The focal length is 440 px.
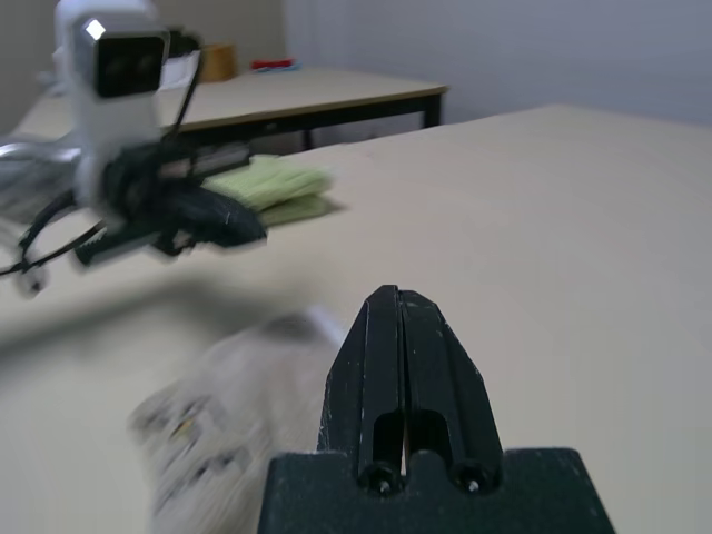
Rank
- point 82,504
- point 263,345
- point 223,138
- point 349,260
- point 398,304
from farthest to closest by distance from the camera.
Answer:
1. point 223,138
2. point 349,260
3. point 263,345
4. point 82,504
5. point 398,304

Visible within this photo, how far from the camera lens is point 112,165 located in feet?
0.901

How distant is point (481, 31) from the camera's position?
133.4 centimetres

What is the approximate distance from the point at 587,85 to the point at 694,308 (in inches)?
37.62

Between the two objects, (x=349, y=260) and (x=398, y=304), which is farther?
(x=349, y=260)

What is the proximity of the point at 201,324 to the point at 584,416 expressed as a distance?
0.271 metres

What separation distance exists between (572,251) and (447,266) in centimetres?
13.4

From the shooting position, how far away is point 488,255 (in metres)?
0.433

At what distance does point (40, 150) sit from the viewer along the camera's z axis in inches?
11.55

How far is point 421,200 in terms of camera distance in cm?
56.9

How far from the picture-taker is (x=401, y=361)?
9.2 centimetres

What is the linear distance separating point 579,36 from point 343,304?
1.111m

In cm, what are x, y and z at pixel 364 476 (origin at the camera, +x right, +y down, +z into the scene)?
(0.2, 3.2, 6.7)

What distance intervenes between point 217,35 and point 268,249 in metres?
2.083

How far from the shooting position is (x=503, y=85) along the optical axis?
4.317 ft

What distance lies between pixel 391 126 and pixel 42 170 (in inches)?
65.45

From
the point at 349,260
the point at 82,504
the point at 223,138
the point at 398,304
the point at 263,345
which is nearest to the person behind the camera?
the point at 398,304

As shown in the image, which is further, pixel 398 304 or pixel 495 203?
pixel 495 203

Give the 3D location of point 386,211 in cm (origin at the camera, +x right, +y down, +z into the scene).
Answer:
(4.4, -7.2, 53.6)

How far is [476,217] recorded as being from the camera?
516 millimetres

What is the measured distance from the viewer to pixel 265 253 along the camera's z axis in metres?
0.447

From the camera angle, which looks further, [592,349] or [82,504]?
[592,349]

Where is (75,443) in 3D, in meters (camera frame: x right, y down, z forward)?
(-0.157, 0.098, 0.245)
